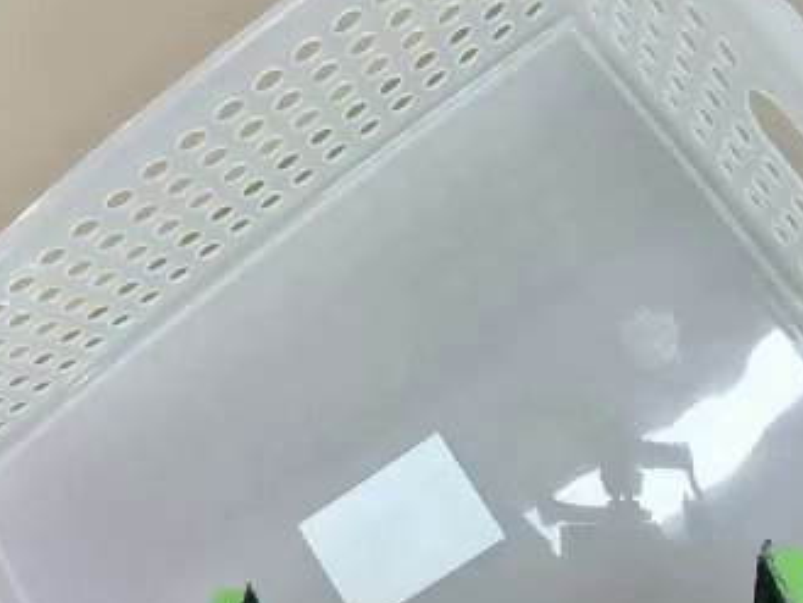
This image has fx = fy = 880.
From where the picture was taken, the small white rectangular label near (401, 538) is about 0.24 m away.
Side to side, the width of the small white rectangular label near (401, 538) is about 0.03 m.
